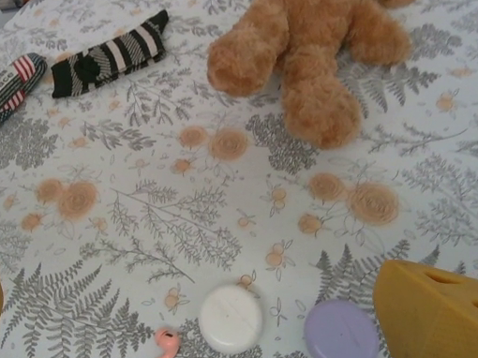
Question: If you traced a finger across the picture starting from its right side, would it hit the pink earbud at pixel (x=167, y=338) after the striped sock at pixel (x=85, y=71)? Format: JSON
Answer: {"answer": "no"}

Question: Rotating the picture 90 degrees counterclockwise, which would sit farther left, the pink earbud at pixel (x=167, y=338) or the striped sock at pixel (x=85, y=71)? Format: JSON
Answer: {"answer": "the striped sock"}

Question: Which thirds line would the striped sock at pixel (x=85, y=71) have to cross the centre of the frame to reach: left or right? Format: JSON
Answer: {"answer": "right"}

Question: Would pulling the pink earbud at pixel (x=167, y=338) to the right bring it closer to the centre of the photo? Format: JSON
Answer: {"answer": "yes"}

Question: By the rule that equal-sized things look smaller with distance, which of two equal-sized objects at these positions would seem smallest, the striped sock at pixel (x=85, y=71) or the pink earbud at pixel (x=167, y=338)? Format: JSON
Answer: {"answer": "the striped sock"}

